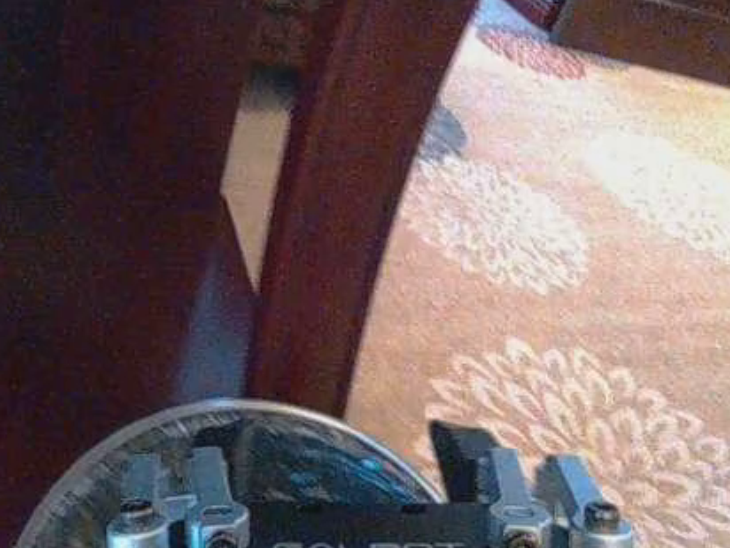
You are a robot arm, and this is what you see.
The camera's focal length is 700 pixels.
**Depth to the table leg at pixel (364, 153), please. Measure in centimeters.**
36.6 centimeters

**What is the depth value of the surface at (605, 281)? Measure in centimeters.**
106.6 centimeters

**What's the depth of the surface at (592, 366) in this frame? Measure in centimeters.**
90.3 centimeters

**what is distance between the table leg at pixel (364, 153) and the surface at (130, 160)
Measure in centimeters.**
42.3 centimeters

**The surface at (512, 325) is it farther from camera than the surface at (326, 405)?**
yep

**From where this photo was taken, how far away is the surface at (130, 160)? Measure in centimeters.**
70.8 centimeters

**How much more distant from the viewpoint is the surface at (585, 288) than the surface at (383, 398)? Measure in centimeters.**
28.3 centimeters

